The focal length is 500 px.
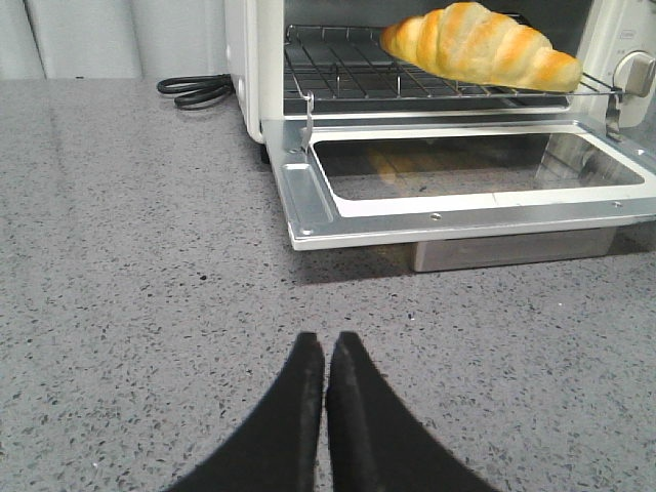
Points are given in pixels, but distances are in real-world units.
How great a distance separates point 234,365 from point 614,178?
0.990ft

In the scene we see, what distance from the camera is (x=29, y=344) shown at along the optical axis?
0.791 feet

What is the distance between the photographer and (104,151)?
0.431 m

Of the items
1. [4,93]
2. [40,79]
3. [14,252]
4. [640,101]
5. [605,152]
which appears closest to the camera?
[14,252]

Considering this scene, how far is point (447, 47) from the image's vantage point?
14.61 inches

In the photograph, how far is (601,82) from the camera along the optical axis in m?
0.409

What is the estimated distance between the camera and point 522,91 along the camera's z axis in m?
0.436

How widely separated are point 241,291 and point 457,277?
0.418ft

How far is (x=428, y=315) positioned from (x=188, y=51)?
499mm

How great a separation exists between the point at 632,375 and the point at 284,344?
0.547 feet

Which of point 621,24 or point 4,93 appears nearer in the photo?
point 621,24

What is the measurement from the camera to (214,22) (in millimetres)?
615

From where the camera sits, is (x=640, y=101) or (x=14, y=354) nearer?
(x=14, y=354)

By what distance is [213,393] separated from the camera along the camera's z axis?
222 mm

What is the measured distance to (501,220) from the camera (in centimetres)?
28.8

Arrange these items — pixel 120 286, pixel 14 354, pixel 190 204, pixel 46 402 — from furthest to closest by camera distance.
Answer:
pixel 190 204, pixel 120 286, pixel 14 354, pixel 46 402

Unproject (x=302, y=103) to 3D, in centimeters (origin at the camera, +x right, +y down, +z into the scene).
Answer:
(-2.0, -9.5, 39.1)

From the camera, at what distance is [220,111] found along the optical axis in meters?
0.531

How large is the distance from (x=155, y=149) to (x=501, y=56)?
289 mm

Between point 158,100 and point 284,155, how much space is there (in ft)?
0.869

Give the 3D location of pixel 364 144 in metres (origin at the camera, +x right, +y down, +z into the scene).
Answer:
(0.027, -0.062, 0.383)

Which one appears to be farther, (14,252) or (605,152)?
(605,152)

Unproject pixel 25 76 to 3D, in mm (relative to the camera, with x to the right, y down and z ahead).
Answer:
(-347, -171, 584)
